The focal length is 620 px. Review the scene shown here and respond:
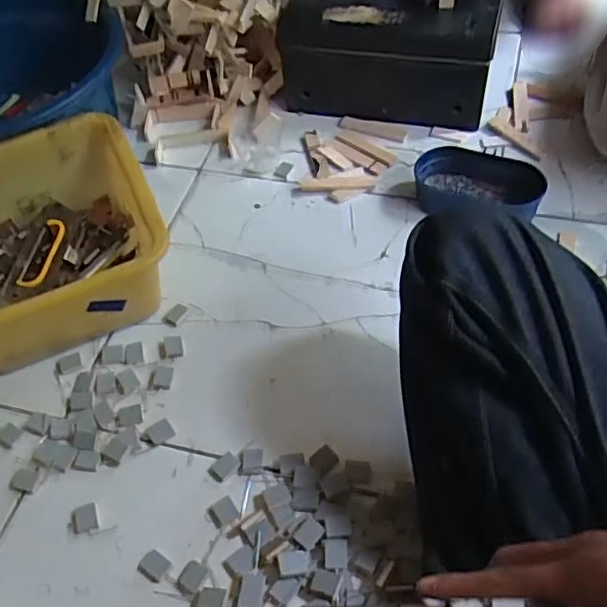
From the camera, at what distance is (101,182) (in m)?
0.81

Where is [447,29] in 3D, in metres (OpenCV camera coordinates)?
(0.174, -0.329, 0.777)

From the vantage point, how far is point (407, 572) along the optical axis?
20.09 inches

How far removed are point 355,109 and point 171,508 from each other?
60.1 centimetres

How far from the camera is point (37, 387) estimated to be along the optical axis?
67.4cm

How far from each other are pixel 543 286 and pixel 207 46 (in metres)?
0.65

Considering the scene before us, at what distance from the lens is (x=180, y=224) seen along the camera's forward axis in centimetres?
81.2

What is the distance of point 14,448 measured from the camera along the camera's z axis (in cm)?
62.5

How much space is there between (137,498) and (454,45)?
63.4cm

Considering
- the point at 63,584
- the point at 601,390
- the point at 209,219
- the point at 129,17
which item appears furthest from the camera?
the point at 129,17

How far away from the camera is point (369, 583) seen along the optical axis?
0.52 m

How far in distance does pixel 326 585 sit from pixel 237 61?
729 millimetres

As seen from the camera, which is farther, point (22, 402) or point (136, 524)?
point (22, 402)

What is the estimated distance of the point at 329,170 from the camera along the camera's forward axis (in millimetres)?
840

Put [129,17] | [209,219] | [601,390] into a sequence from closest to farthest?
1. [601,390]
2. [209,219]
3. [129,17]

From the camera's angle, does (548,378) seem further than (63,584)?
No

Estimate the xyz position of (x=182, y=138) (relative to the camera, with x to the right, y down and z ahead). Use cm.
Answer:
(-17.0, -23.0, 90.2)

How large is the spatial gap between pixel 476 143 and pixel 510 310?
471mm

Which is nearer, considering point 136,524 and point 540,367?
point 540,367

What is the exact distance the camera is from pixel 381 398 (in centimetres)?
63.7

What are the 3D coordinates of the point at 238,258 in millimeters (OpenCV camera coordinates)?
(-80, -54, 774)

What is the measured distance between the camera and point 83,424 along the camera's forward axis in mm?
640
